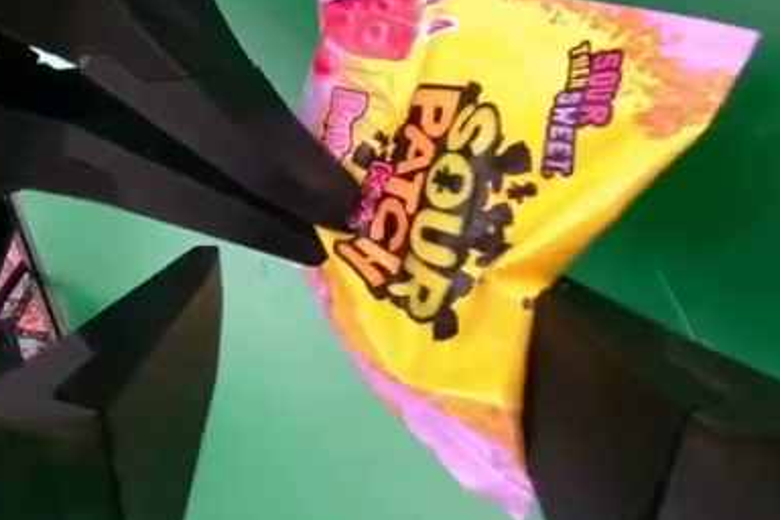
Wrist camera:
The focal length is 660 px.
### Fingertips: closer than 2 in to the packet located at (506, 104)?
yep

